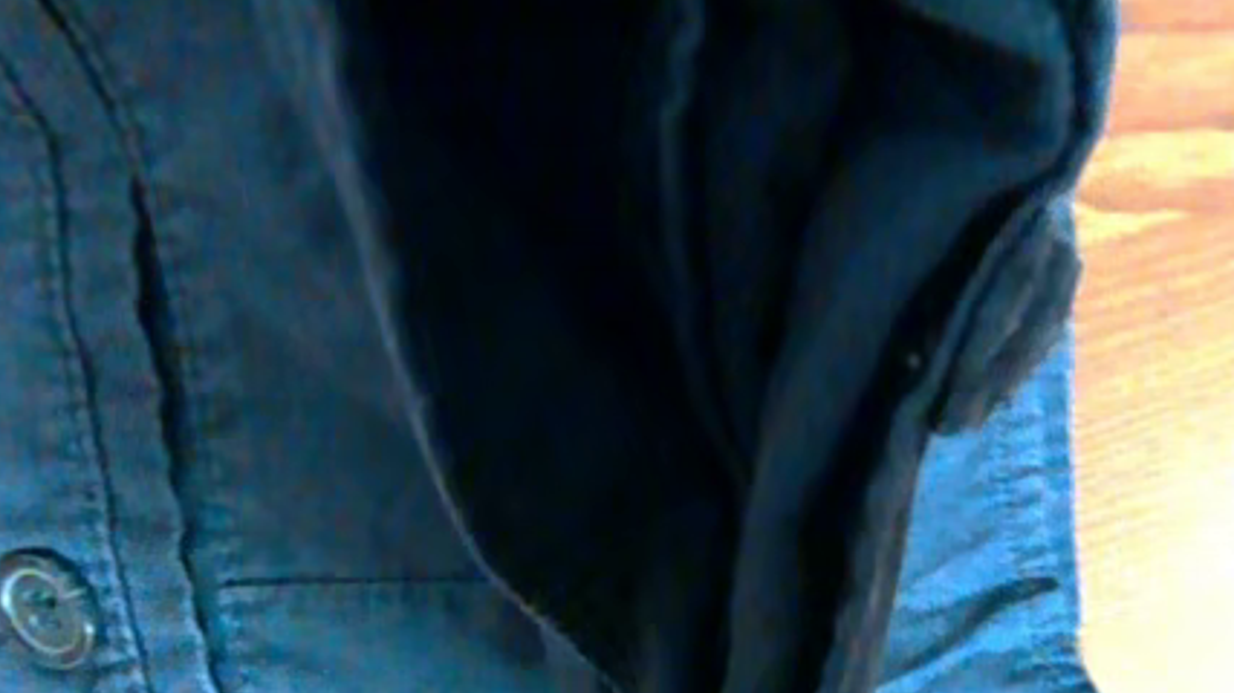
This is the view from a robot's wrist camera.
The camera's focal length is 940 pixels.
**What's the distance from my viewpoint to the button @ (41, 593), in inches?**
7.6 in.

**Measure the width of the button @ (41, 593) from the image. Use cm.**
2.5 cm.

